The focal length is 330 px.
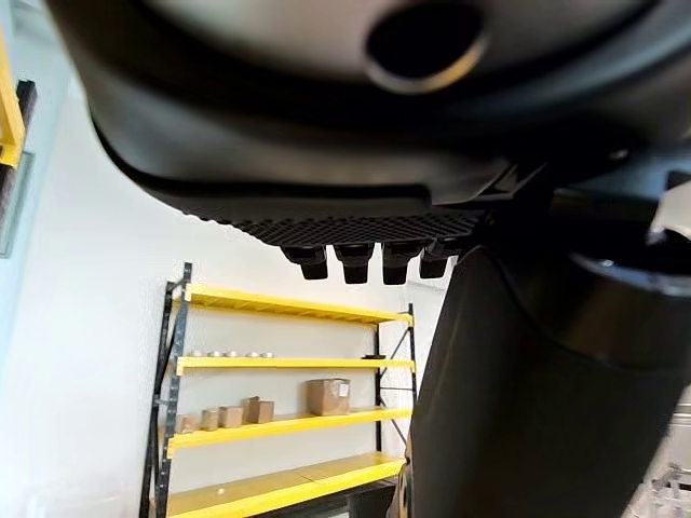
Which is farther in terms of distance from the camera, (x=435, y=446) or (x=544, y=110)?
(x=435, y=446)

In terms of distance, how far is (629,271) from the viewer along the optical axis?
54 millimetres

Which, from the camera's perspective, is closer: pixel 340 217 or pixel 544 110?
pixel 544 110

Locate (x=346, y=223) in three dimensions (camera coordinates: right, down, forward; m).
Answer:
(-0.003, -0.013, 0.080)

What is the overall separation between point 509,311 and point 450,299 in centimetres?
2.2

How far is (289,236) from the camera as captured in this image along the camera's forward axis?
91mm

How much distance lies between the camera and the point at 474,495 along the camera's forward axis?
69 mm

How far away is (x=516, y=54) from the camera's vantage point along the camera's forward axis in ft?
0.158

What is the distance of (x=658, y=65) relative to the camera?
0.048 m

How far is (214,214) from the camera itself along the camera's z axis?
2.81 inches

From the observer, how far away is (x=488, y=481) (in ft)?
0.219

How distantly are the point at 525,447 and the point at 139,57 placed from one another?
0.092 metres

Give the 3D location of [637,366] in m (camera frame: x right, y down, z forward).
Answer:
(0.050, 0.016, 0.057)

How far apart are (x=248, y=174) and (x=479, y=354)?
0.192ft

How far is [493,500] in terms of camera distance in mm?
68

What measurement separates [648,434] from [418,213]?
0.061 m

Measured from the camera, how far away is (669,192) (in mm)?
53

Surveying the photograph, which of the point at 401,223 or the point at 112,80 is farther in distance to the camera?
the point at 401,223

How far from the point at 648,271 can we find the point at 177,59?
8.2cm

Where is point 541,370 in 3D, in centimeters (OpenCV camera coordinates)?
(3.3, 1.7, 5.8)
